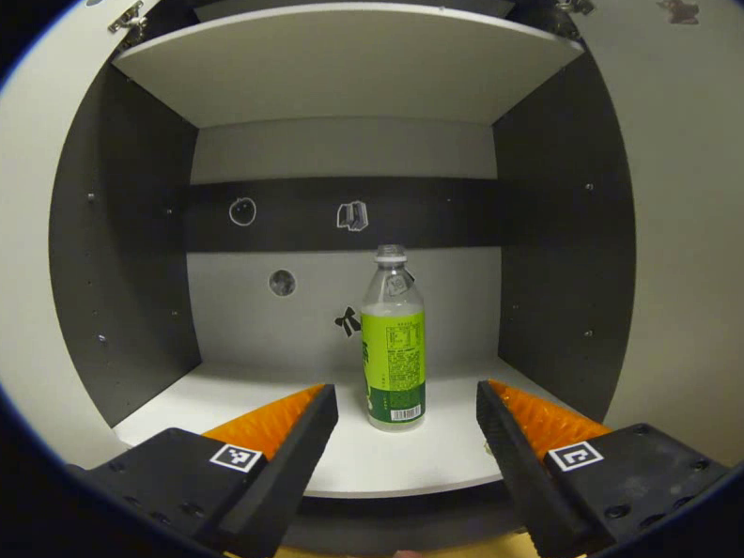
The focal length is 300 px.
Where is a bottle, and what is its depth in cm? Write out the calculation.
Pixel: (393, 305)
Edges: (362, 338), (424, 336)
Size in pixels = √((424 - 362)² + (338 - 336)²) = 62 px
Real size ≈ 5.8 cm
Distance = focal length · real size / size in pixels = 300 · 5.8 / 62 = 28.1 cm
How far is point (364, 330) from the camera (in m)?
0.270
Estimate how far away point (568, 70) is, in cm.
24.7
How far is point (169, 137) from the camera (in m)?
0.303
